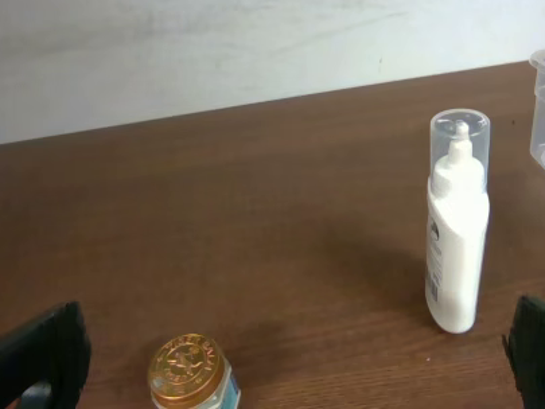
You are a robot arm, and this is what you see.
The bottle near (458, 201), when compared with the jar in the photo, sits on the right.
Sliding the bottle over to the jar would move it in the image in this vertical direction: down.
